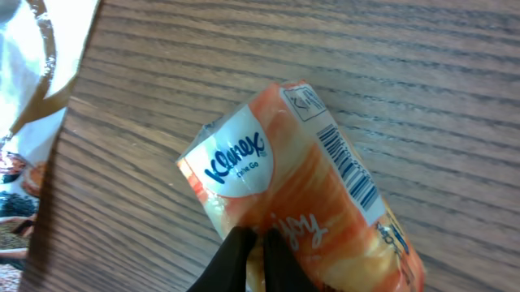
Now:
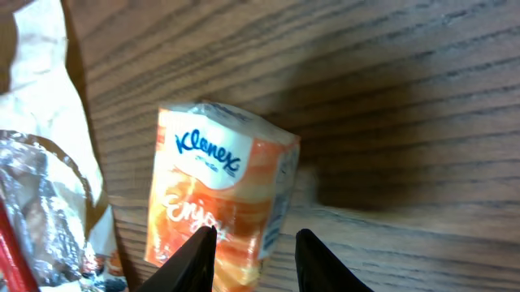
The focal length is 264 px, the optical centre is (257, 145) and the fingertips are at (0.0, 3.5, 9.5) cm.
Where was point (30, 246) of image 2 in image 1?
out of view
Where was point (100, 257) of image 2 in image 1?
[20, 161]
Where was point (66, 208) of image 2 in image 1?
[8, 80]
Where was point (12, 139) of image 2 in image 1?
out of view
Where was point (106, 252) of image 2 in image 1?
[32, 160]
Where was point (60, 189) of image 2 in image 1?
[11, 54]
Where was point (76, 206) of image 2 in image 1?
[23, 86]
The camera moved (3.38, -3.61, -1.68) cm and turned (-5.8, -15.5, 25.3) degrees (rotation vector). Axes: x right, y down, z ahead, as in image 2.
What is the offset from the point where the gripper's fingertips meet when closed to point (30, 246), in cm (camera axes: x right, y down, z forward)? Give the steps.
In image 1: out of view, so can't triangulate
Depth ~ 15.3 cm
Right of the camera ~ -13.3 cm
Down from the camera ~ 5.9 cm
Offset = (right, down, depth) - fingertips = (-13.3, 5.9, 15.3) - (0.0, 3.5, 9.5) = (-13.3, 2.4, 5.8) cm
If I closed now, would that point be between the fingertips? no
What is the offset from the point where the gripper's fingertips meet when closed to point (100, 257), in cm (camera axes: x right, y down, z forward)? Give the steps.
In image 1: (20, 161)
Lens distortion: small
Without the rotation = (20, 161) rotated by (5.8, 15.5, -25.3) degrees = (144, 203)
Parallax in y = 203 - 257 = -54 px
Pixels from centre = 203 - 145 = 58 px
Depth = (focal length * move down - pixels from centre * move ahead) / parallax = (264 * (-3.61) - 58 * (-1.68)) / (-54) = (-953.04 - (-97.44)) / (-54) = -855.6 / (-54) = 15.8 cm
Right of the camera ~ -9.5 cm
Down from the camera ~ 6.9 cm
Offset = (right, down, depth) - fingertips = (-9.5, 6.9, 15.8) - (0.0, 3.5, 9.5) = (-9.5, 3.4, 6.3) cm
If I closed now, would that point be between the fingertips? no
